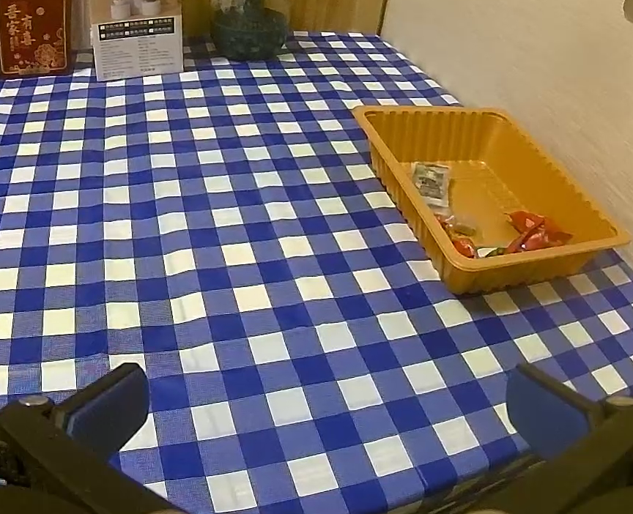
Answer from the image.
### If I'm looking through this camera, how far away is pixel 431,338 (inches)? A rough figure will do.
Looks like 18 inches.

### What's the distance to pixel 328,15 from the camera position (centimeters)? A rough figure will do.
Roughly 95 centimeters from the viewpoint.

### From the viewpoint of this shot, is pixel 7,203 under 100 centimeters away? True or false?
true

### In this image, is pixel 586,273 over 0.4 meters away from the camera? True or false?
true

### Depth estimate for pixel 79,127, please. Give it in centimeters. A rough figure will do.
Roughly 64 centimeters.

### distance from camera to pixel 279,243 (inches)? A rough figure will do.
It's 21 inches away.

